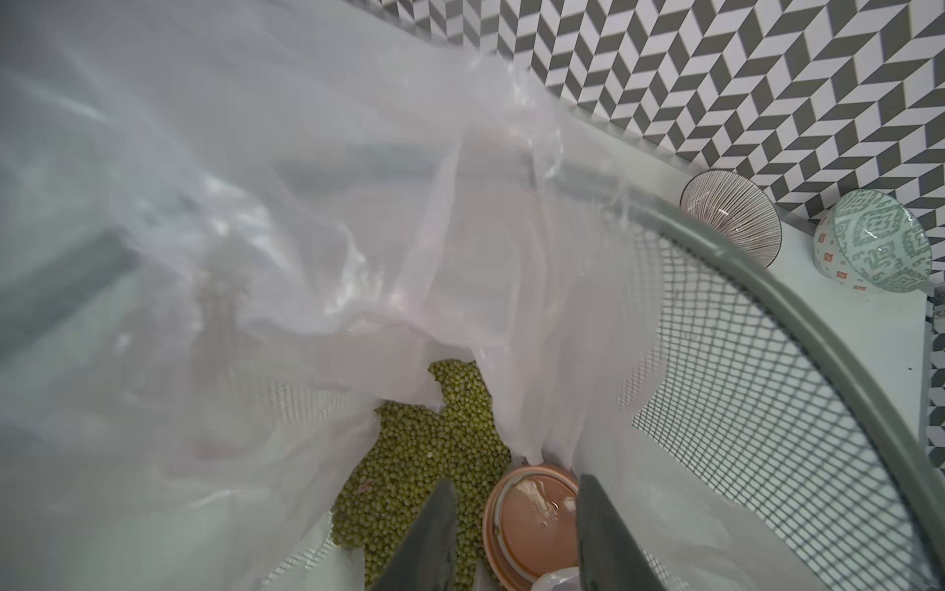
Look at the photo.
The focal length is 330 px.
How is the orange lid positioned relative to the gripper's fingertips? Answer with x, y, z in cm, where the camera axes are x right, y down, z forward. 3.0, 12.3, 19.5
